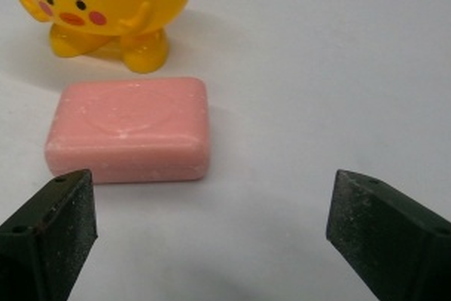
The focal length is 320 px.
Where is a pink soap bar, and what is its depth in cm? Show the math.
Pixel: (129, 129)
Edge pixels: (49, 134), (209, 127)
Apparent size = sqrt((209 - 49)^2 + (134 - 127)^2) = 160 px
Real size: about 7.5 cm
Depth = focal length * real size / apparent size = 320 * 7.5 / 160 = 15.0 cm
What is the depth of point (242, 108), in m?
0.19
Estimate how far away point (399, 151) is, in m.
0.17
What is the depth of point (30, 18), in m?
0.27
